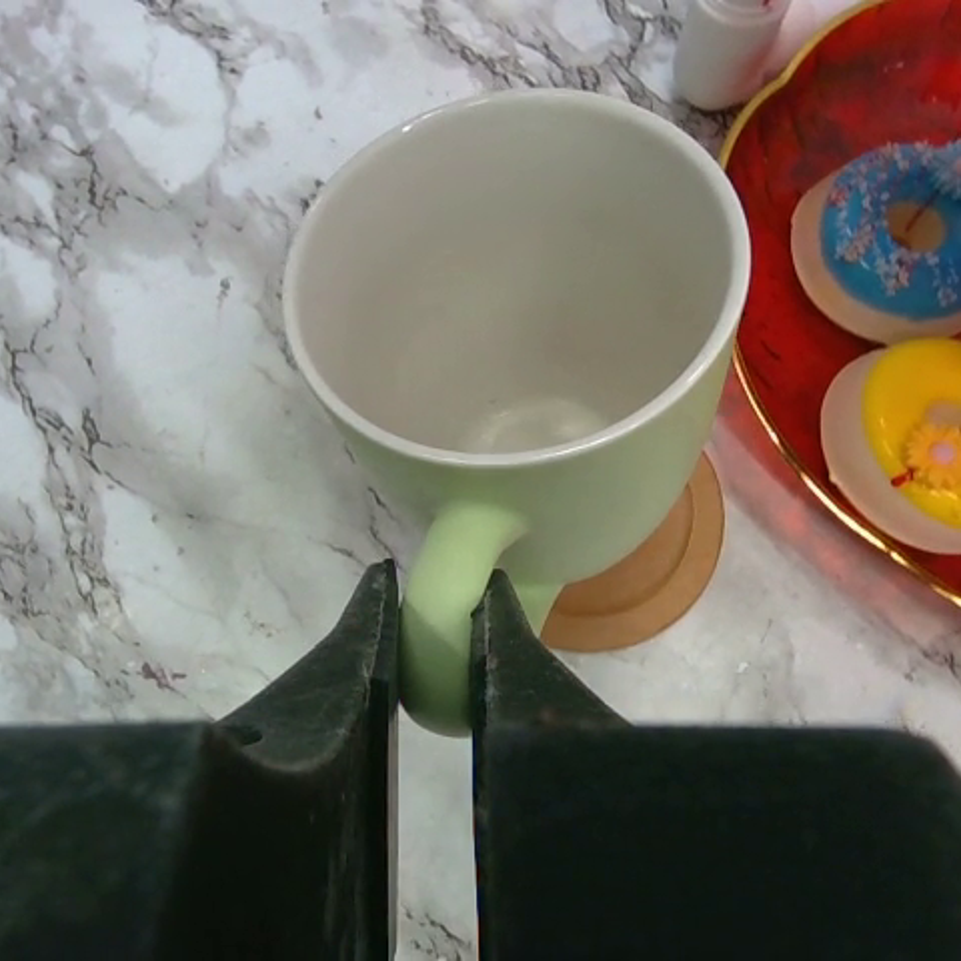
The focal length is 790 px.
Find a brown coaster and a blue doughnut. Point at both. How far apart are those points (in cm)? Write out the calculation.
Brown coaster: pixel (617, 609), depth ≈ 24.3 cm
Blue doughnut: pixel (913, 285), depth ≈ 24.5 cm
Offset across the image ≈ 13.8 cm
Depth offset = 24.5 - 24.3 = 0.2 cm
Distance = sqrt(offset across the image^2 + depth offset^2) = sqrt(13.8^2 + 0.2^2) = 13.8 cm
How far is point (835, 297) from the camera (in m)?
0.257
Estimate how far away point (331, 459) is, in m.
0.264
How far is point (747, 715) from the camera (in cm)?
24.0
